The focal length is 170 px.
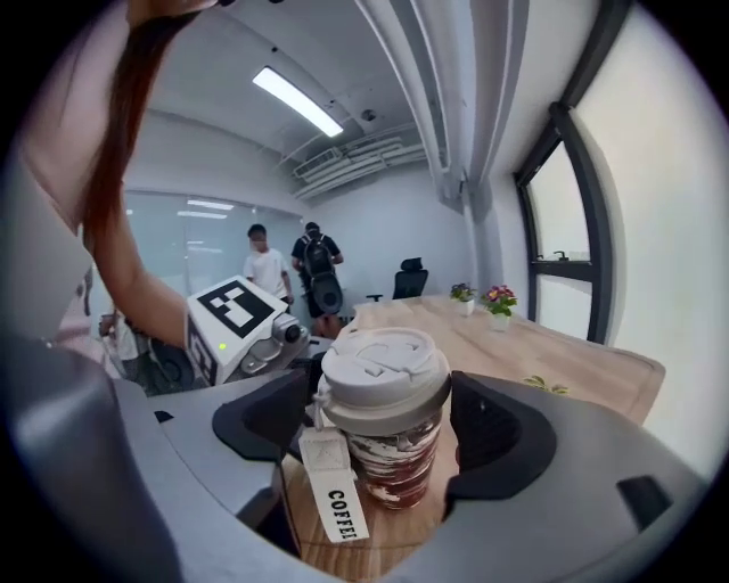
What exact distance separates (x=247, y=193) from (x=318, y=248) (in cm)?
198.8

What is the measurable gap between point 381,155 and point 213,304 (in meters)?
3.185

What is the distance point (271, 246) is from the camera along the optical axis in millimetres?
2970

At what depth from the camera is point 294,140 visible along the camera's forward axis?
2.310 meters

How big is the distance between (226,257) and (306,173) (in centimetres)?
208.6

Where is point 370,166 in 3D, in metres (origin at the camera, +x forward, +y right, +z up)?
(2.646, -0.018, 2.163)

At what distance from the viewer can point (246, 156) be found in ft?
7.261

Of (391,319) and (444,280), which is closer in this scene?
(391,319)

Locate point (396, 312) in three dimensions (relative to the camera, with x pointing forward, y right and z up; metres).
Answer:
(0.985, 0.146, -0.130)

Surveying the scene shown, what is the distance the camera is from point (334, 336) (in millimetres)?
2461

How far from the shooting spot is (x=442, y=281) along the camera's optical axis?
9.198 ft

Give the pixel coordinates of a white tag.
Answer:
(332, 490)

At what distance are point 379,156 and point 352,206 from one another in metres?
1.152

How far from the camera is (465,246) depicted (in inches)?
101.60

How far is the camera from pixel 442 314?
0.811 m

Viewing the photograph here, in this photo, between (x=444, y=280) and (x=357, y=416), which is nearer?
(x=357, y=416)

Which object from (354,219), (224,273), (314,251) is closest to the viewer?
(314,251)

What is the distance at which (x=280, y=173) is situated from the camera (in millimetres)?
2947

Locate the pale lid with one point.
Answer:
(385, 371)
